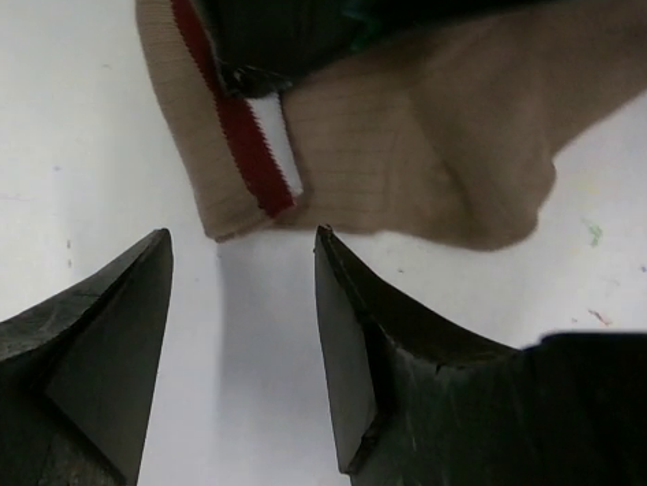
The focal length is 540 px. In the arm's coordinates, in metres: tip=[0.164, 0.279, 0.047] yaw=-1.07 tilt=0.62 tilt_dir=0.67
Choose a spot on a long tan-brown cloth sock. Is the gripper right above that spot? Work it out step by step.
Long tan-brown cloth sock: at (430, 134)
Spot straight below the gripper: (244, 234)
Offset right in the picture: about 0.054 m
Offset up in the picture: about 0.025 m
Picture right, in the arm's axes = (cos(yaw), sin(yaw)) = (cos(-1.07), sin(-1.07)) = (0.480, -0.877)
Picture up, in the arm's axes = (-sin(yaw), cos(yaw)) = (0.877, 0.480)
Move = offset right * picture right + offset up * picture up = 0.054 * (0.480, -0.877) + 0.025 * (0.877, 0.480) = (0.048, -0.035) m
Target = tip + move = (0.164, 0.279) + (0.048, -0.035) = (0.212, 0.244) m
Length of the move = sqrt(0.048^2 + (-0.035)^2) = 0.059 m
Lined up (within 0.02 m)? 0.059 >= 0.02, so no
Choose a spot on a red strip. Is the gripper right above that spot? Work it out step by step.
Red strip: at (259, 171)
Spot straight below the gripper: (244, 234)
Offset right in the picture: about 0.003 m
Offset up in the picture: about 0.018 m
Picture right, in the arm's axes = (cos(yaw), sin(yaw)) = (cos(-1.07), sin(-1.07)) = (0.480, -0.877)
Picture up, in the arm's axes = (-sin(yaw), cos(yaw)) = (0.877, 0.480)
Move = offset right * picture right + offset up * picture up = 0.003 * (0.480, -0.877) + 0.018 * (0.877, 0.480) = (0.017, 0.006) m
Target = tip + move = (0.164, 0.279) + (0.017, 0.006) = (0.181, 0.285) m
Length of the move = sqrt(0.017^2 + 0.006^2) = 0.018 m
Lined up (within 0.02 m)? 0.018 < 0.02, so yes
